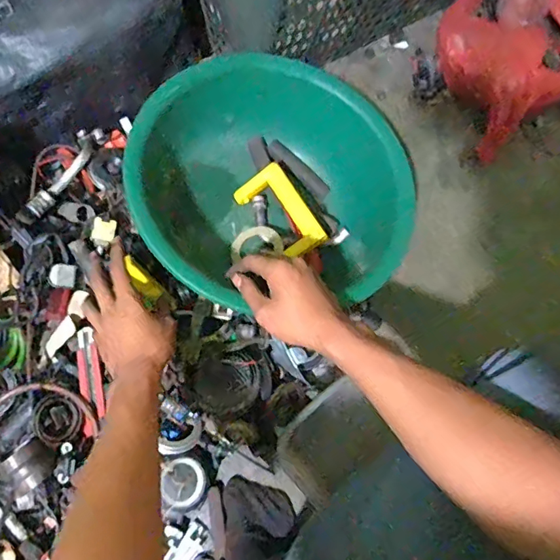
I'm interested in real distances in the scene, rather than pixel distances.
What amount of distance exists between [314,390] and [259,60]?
18.43 inches

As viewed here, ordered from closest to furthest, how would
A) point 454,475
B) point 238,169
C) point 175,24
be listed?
point 454,475 → point 175,24 → point 238,169

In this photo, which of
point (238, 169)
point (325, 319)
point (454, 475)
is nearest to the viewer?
point (454, 475)

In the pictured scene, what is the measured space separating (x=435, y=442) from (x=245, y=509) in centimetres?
32.6

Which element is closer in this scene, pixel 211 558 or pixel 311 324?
pixel 311 324

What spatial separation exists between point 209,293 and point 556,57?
2.207 feet

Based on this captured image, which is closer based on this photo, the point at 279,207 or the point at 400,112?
the point at 279,207

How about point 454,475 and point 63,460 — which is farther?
point 63,460

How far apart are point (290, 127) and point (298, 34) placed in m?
0.124

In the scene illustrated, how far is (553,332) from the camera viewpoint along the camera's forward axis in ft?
2.769

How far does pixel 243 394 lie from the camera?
1.987 ft

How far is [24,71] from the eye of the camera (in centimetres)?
52.6

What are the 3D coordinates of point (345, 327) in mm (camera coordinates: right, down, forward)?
(61, 46, 478)

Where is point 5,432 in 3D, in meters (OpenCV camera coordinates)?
(-0.334, 0.185, 0.551)

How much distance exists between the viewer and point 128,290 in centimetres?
51.3

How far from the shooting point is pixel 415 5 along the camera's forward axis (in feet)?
2.386

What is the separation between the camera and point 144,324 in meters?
0.499

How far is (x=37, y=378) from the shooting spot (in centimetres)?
58.9

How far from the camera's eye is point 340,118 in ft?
2.261

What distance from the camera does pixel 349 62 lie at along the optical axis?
2.684ft

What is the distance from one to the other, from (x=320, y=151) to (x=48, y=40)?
39.0 centimetres

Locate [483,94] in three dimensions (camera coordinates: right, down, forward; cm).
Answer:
(30.5, -28.4, 77.7)

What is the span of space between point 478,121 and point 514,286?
0.279 m
